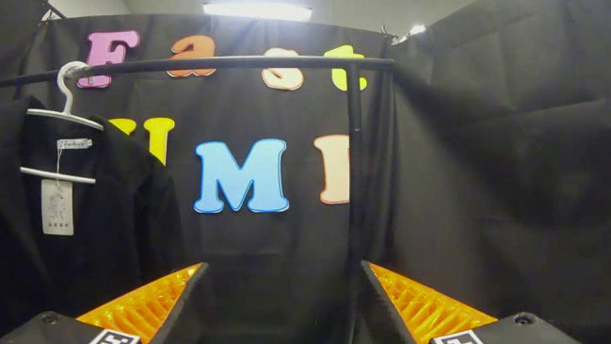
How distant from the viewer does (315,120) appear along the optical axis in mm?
1169

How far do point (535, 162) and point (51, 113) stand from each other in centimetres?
100.9

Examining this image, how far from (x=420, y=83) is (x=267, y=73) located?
2.050 ft

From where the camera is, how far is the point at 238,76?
115.8 cm

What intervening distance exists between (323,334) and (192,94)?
1182 millimetres

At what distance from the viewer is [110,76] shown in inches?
40.67

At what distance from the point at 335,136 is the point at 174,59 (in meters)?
0.86

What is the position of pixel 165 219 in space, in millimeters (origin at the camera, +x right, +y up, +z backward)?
(-223, -91, -443)

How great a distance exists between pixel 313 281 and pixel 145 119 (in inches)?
37.26

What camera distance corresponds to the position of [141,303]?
10.3 centimetres

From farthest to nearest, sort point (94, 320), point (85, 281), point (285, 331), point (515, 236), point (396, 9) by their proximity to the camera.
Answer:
point (396, 9) > point (285, 331) > point (515, 236) > point (85, 281) > point (94, 320)

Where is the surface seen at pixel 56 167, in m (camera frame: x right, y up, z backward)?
(-0.361, -0.005, -0.327)

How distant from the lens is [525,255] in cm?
58.8

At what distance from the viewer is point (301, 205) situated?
3.576 feet

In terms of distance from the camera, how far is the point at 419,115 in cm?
106.3

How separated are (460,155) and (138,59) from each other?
52.39 inches

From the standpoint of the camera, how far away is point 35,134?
0.988 feet

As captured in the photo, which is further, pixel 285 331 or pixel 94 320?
pixel 285 331

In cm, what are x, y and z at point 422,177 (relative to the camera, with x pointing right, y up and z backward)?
(40.5, -3.0, -99.1)

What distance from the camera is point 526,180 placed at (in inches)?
24.84

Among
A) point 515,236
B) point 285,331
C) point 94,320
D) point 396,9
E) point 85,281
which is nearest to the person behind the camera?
point 94,320

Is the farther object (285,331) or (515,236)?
(285,331)

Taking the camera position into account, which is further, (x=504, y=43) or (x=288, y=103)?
(x=288, y=103)
